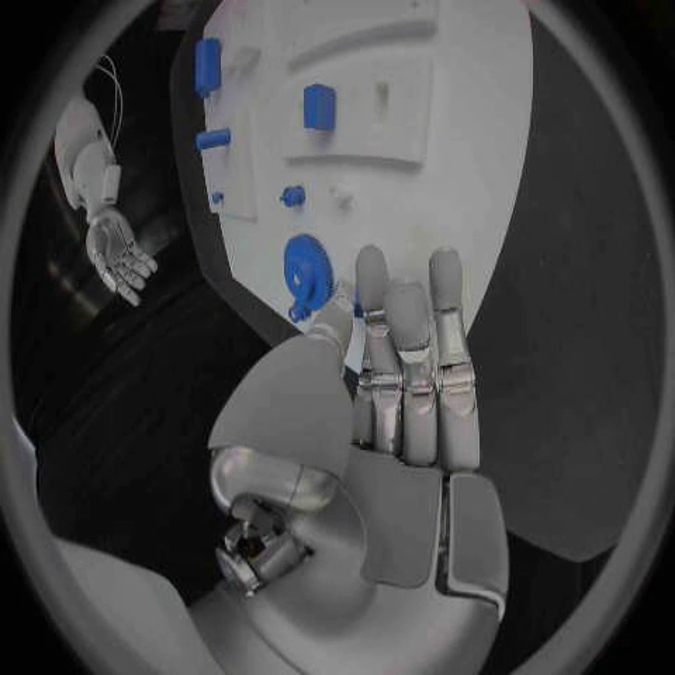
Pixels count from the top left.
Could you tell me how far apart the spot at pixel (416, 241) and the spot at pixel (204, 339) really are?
1242 mm

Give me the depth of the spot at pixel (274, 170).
153 mm

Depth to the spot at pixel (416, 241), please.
111 mm

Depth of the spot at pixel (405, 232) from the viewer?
113 mm

